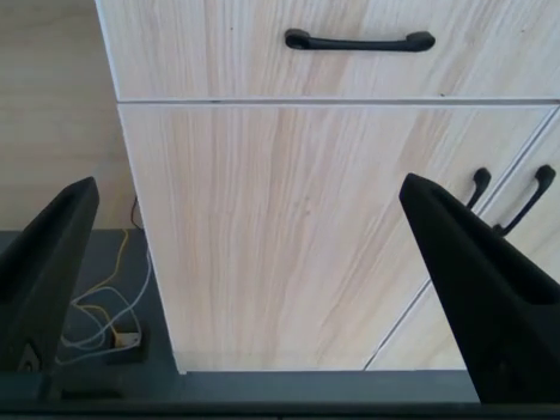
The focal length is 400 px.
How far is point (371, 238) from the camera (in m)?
0.59
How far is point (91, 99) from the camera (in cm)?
96.0
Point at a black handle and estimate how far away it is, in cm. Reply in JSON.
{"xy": [358, 42], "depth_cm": 36.3}
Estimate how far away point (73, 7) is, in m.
0.79
